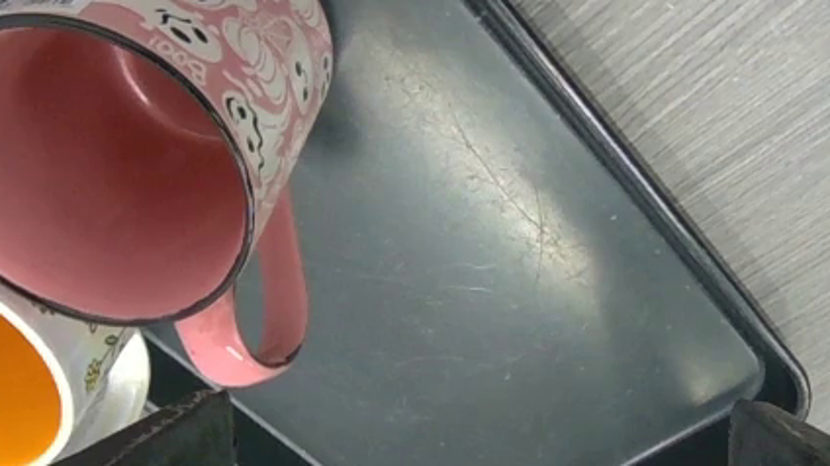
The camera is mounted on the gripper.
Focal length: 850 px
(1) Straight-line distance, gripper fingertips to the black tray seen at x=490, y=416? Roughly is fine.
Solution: Approx. 27 centimetres.
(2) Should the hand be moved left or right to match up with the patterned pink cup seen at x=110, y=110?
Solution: Left.
